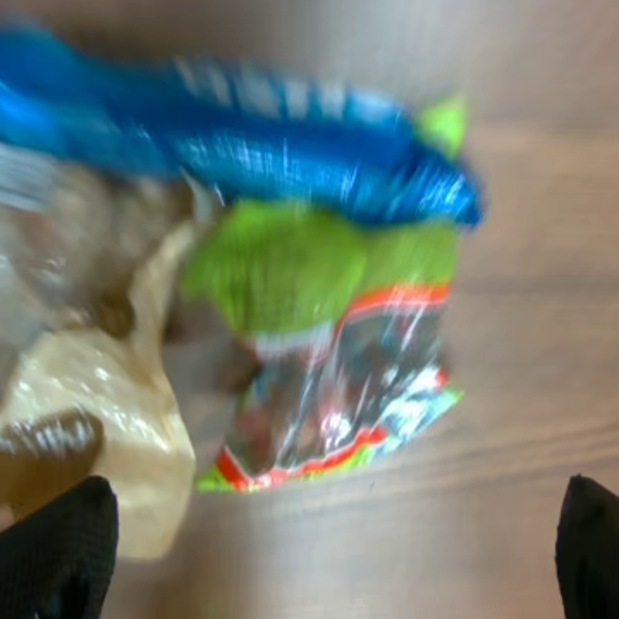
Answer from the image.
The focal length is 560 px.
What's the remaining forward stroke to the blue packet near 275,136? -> 0.135 m
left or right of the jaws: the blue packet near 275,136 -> Left
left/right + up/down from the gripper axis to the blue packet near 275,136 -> 0.018 m left, then 0.040 m up
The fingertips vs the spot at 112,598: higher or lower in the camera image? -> Higher
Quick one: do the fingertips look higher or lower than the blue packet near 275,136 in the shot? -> Lower
